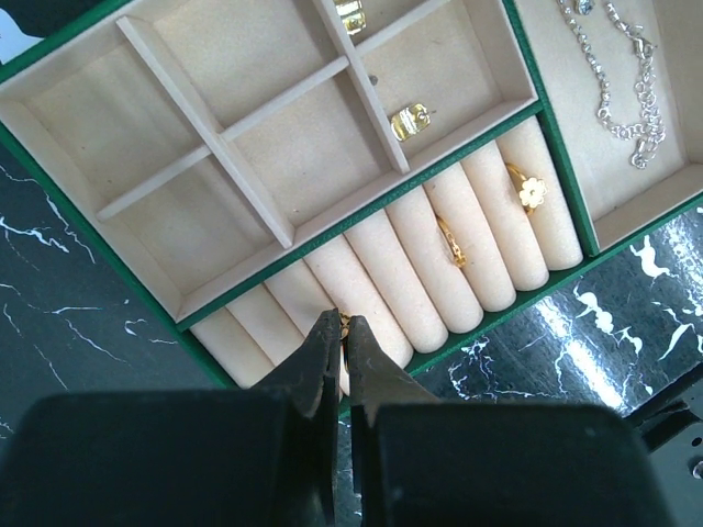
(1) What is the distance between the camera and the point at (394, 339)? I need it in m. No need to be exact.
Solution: 0.17 m
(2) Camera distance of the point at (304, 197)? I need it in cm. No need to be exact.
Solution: 16 cm
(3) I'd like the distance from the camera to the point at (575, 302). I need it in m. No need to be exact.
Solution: 0.20 m
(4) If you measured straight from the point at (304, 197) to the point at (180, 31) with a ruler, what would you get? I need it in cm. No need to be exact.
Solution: 7 cm
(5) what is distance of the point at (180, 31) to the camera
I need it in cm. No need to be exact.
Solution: 13 cm
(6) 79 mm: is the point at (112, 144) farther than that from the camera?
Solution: yes
